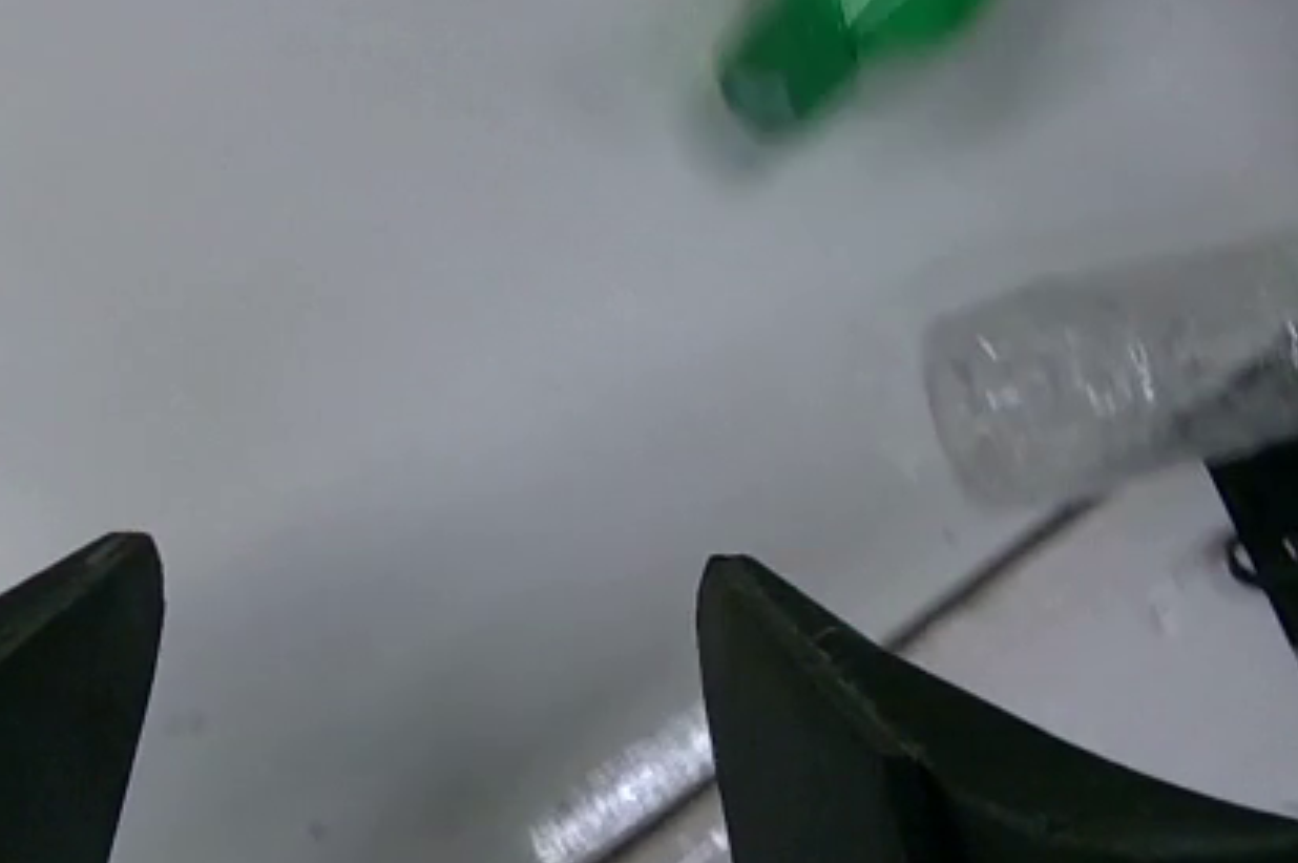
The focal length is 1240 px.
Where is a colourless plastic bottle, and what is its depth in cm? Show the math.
Pixel: (1072, 388)
Opposite edges: (1187, 259), (1236, 454)
Apparent size = √((1236 - 1187)² + (454 - 259)²) = 201 px
Real size ≈ 6.9 cm
Depth = focal length · real size / apparent size = 1240 · 6.9 / 201 = 42.6 cm
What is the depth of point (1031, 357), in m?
0.391
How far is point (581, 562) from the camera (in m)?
0.325
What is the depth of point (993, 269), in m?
0.391
